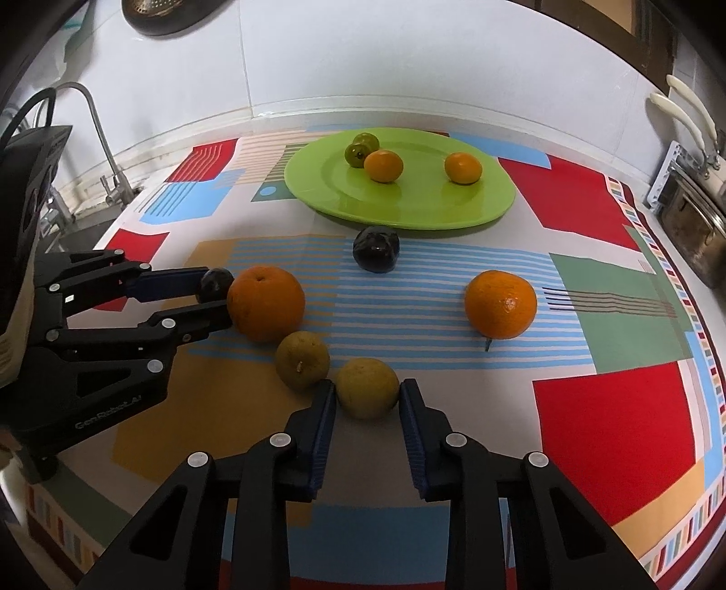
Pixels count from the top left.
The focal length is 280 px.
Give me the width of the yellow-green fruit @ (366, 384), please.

0.026 meters

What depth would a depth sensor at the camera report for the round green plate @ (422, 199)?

0.223 meters

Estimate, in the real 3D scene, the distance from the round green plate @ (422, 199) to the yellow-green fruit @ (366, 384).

0.175 meters

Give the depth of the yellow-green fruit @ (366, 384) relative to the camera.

0.110 meters

